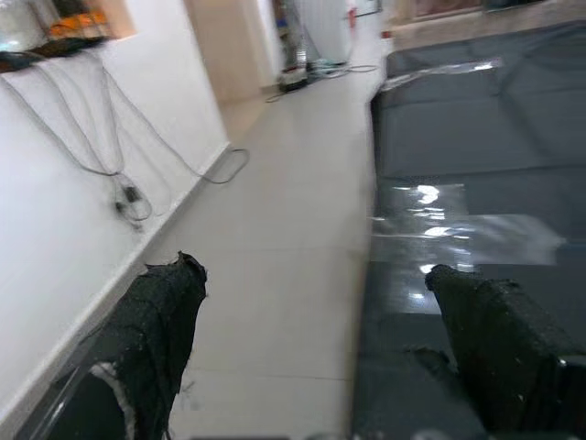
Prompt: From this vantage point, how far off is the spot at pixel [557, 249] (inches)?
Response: 9.7 in

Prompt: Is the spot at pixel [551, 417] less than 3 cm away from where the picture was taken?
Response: Nope

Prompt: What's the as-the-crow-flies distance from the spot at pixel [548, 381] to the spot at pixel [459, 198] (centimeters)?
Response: 27.9 cm

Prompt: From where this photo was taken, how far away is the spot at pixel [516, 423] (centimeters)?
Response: 6.8 cm

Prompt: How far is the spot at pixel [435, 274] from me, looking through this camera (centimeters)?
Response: 10.5 cm

